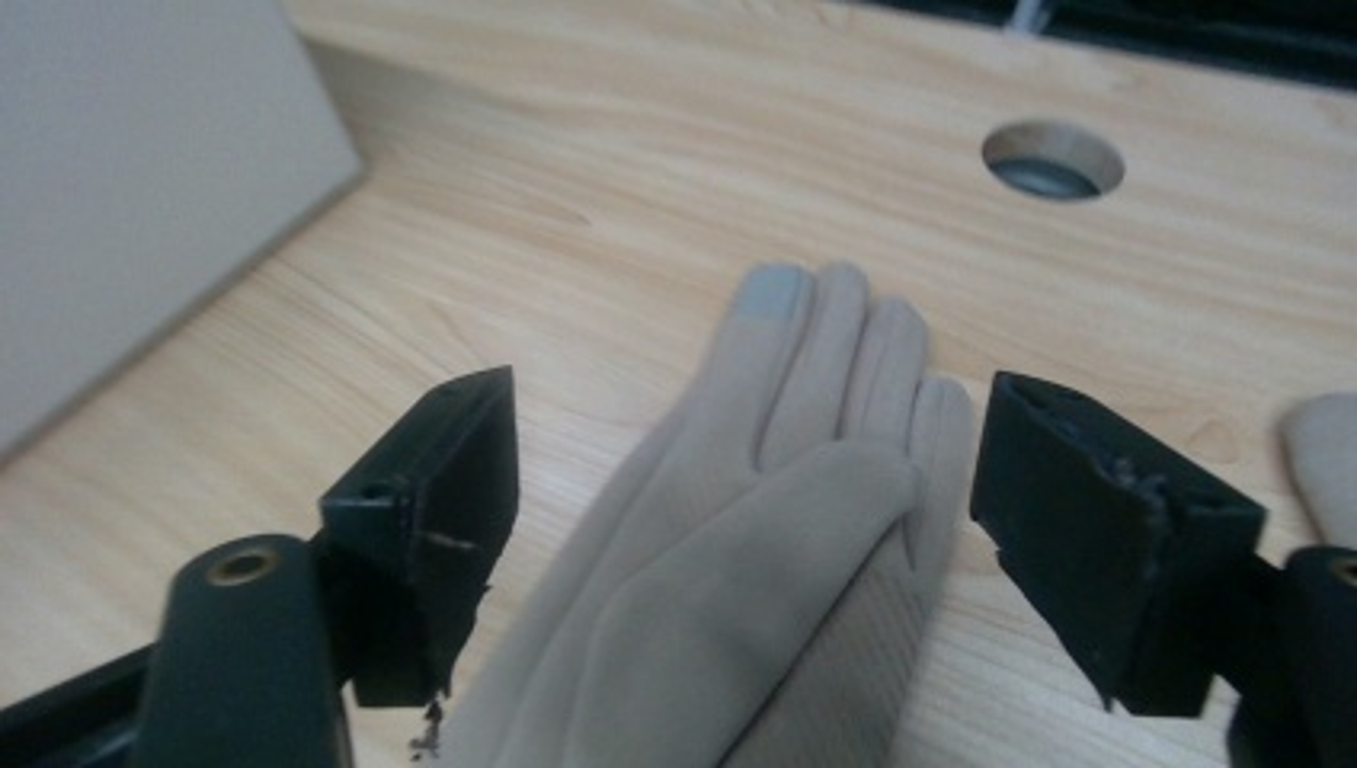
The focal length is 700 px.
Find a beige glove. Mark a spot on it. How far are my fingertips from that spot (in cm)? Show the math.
Where the fingertips would meet: pixel (731, 437), depth ≈ 11.2 cm
Beige glove: pixel (708, 648), depth ≈ 15.2 cm
Forward = object depth − fingertip depth = 15.2 − 11.2 = 4.0 cm
Right of the fingertips ≈ -0.2 cm
Down from the fingertips ≈ 4.9 cm
Total distance = √(forward² + right² + down²) = √(4.0² + (-0.2)² + 4.9²) = 6.3 cm
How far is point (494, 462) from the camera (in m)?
0.092
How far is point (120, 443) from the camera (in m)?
0.205
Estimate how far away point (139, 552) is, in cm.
18.4
